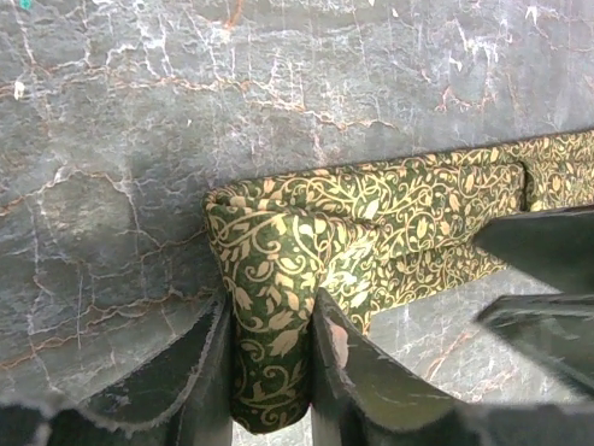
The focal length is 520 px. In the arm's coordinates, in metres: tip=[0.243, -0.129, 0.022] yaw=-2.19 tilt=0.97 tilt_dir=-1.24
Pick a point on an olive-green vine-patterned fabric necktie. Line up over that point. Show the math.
Olive-green vine-patterned fabric necktie: at (360, 230)
Spot straight below the gripper: (239, 288)
Error right in the picture ≈ 0.036 m
Error up in the picture ≈ 0.017 m
Picture right, in the arm's axes = (cos(yaw), sin(yaw)) = (cos(-2.19), sin(-2.19)) = (-0.580, -0.814)
Picture up, in the arm's axes = (-sin(yaw), cos(yaw)) = (0.814, -0.580)
Move = error right * picture right + error up * picture up = 0.036 * (-0.580, -0.814) + 0.017 * (0.814, -0.580) = (-0.007, -0.039) m
Goal = tip + move = (0.243, -0.129) + (-0.007, -0.039) = (0.236, -0.168) m
Length of the move = sqrt((-0.007)^2 + (-0.039)^2) = 0.040 m
Lined up before moving (within 0.02 m)? 0.040 >= 0.02, so no
